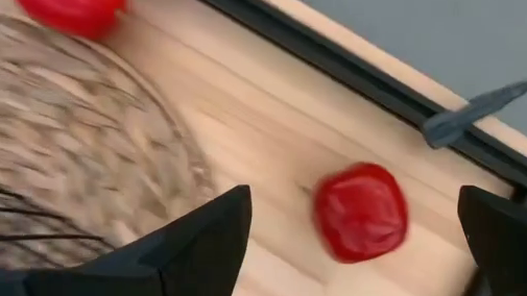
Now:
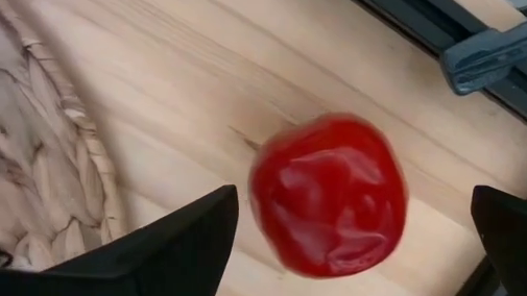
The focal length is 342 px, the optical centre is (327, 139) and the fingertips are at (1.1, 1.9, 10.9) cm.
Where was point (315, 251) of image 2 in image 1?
[353, 242]
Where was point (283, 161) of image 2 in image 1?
[331, 189]
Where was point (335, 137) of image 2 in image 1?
[362, 170]
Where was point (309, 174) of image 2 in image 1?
[347, 197]
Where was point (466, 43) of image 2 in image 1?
[433, 118]
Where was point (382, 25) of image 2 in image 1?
[383, 112]
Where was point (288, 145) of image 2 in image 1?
[335, 177]
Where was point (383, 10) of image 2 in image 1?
[383, 102]
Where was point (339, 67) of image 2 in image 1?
[359, 138]
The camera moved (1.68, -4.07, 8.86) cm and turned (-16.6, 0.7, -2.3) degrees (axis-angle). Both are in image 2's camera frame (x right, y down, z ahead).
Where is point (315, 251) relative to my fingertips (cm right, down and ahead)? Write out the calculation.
Same point in image 1: (353, 242)
Lens distortion: small
With the camera's turn undone = (353, 242) rotated by (16.6, -0.7, 2.3) degrees = (346, 141)
Parallax in y = 141 - 251 = -110 px
Pixels from centre = 141 - 139 = 2 px
Depth = (focal length * move down - pixels from centre * move ahead) / parallax = (342 * (-4.07) - 2 * 8.86) / (-110) = (-1391.94 - 17.72) / (-110) = -1409.66 / (-110) = 12.8 cm
Right of the camera = (x - centre x) * depth / focal length = (315 - 327) * 12.8 / 342 = -0.4 cm
Down from the camera = (y - centre y) * depth / focal length = (251 - 139) * 12.8 / 342 = 4.2 cm
Offset = (right, down, depth) - fingertips = (-0.4, 4.2, 12.8) - (1.1, 1.9, 10.9) = (-1.5, 2.3, 1.9) cm
Between the fingers? no
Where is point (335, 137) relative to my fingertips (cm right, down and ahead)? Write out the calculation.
Same point in image 1: (362, 170)
Lens distortion: small
With the camera's turn undone = (362, 170) rotated by (16.6, -0.7, 2.3) degrees = (359, 71)
Parallax in y = 71 - 137 = -66 px
Pixels from centre = 71 - 139 = -68 px
Depth = (focal length * move down - pixels from centre * move ahead) / parallax = (342 * (-4.07) - (-68) * 8.86) / (-66) = (-1391.94 - (-602.48)) / (-66) = -789.46 / (-66) = 12.0 cm
Right of the camera = (x - centre x) * depth / focal length = (335 - 327) * 12.0 / 342 = 0.3 cm
Down from the camera = (y - centre y) * depth / focal length = (137 - 139) * 12.0 / 342 = -0.1 cm
Offset = (right, down, depth) - fingertips = (0.3, -0.1, 12.0) - (1.1, 1.9, 10.9) = (-0.8, -2.0, 1.1) cm
Between the fingers? no
